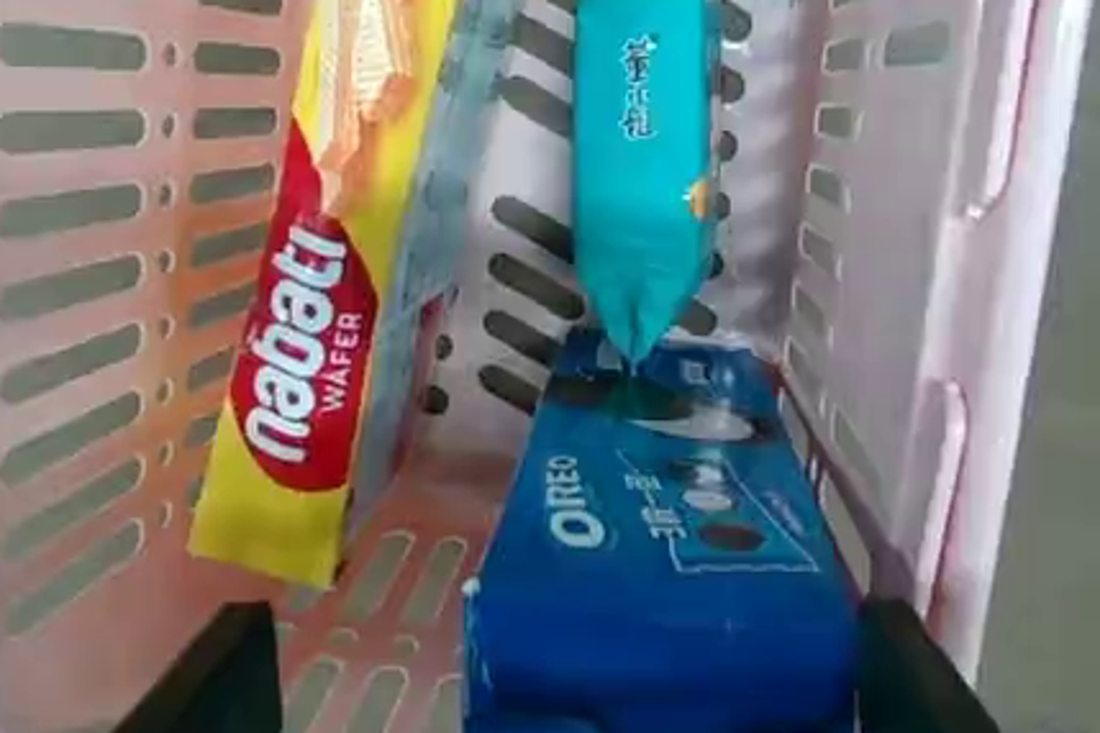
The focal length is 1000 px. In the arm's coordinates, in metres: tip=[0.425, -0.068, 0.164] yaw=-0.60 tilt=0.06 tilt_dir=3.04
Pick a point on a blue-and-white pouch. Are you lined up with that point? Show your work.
Blue-and-white pouch: pixel (667, 598)
Going straight down, the gripper lands at: (576, 605)
Error right in the image ≈ 0.014 m
Error up in the image ≈ 0.006 m
Image right, in the arm's axes = (cos(yaw), sin(yaw)) = (cos(-0.60), sin(-0.60)) = (0.825, -0.565)
Image up, in the arm's axes = (-sin(yaw), cos(yaw)) = (0.565, 0.825)
Move = error right × image right + error up × image up = 0.014 × (0.825, -0.565) + 0.006 × (0.565, 0.825) = (0.015, -0.003) m
Goal = tip + move = (0.425, -0.068) + (0.015, -0.003) = (0.440, -0.071) m
Length of the move = √(0.015² + (-0.003)²) = 0.015 m
Lined up (within 0.02 m)? 0.015 < 0.02, so yes
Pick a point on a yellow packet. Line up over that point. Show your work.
Yellow packet: pixel (375, 239)
Going straight down, the gripper lands at: (576, 605)
Error right in the image ≈ -0.051 m
Error up in the image ≈ 0.050 m
Image right, in the arm's axes = (cos(yaw), sin(yaw)) = (cos(-0.60), sin(-0.60)) = (0.825, -0.565)
Image up, in the arm's axes = (-sin(yaw), cos(yaw)) = (0.565, 0.825)
Move = error right × image right + error up × image up = -0.051 × (0.825, -0.565) + 0.050 × (0.565, 0.825) = (-0.014, 0.070) m
Goal = tip + move = (0.425, -0.068) + (-0.014, 0.070) = (0.411, 0.002) m
Length of the move = √((-0.014)² + 0.070²) = 0.071 m
Lined up already (within 0.02 m)? 0.071 ≥ 0.02, so no
